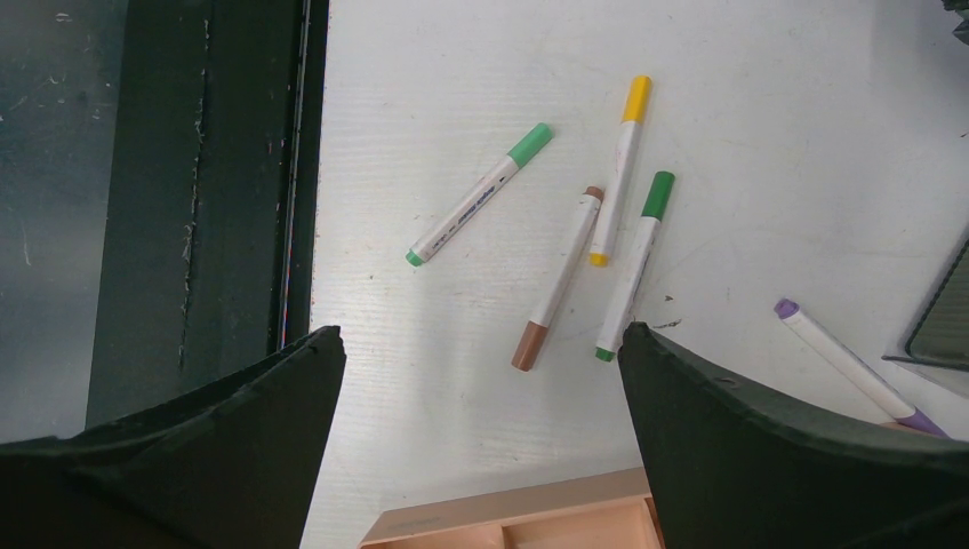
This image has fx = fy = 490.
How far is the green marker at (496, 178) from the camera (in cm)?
31.4
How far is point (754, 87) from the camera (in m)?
0.311
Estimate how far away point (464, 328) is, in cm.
32.0
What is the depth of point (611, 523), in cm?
30.0
